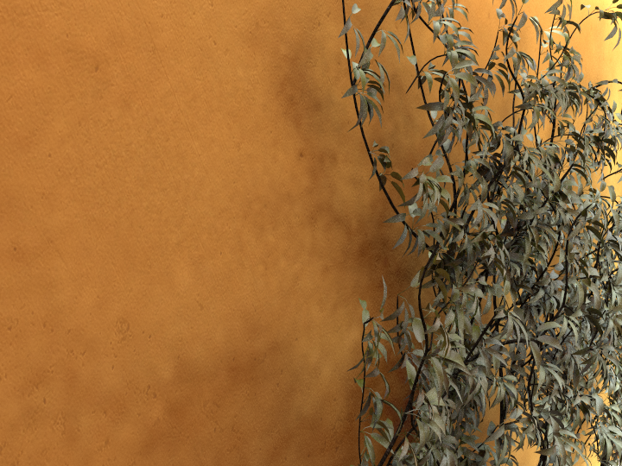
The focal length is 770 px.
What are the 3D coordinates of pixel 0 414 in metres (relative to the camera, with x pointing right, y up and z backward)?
(-0.55, -0.32, -1.40)

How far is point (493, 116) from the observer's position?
2786 mm

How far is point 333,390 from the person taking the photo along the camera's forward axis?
6.98 ft

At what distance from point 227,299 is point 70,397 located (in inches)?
17.1

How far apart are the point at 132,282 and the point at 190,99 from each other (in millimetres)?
420

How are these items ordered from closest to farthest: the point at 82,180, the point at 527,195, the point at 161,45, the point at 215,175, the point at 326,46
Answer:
1. the point at 82,180
2. the point at 161,45
3. the point at 215,175
4. the point at 326,46
5. the point at 527,195

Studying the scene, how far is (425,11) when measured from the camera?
2.40 m

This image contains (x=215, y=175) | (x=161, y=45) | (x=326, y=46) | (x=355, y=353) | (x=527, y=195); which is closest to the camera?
(x=161, y=45)

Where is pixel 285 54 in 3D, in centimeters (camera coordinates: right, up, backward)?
(-6, 45, -192)

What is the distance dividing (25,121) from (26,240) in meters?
0.22

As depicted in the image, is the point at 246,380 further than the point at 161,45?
Yes

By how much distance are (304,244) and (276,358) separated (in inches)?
11.9

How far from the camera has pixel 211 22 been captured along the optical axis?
173 cm

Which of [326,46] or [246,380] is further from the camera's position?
[326,46]

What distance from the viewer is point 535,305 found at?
248 cm

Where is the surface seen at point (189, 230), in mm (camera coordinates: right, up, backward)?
(-268, 5, -1709)

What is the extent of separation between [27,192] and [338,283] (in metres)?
0.95

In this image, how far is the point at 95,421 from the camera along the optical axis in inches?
61.0

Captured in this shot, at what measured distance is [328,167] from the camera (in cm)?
207

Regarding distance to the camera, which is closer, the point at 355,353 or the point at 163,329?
the point at 163,329

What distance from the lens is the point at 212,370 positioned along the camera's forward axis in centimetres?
178

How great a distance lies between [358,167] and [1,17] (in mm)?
1076

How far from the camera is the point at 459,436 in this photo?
2338 mm
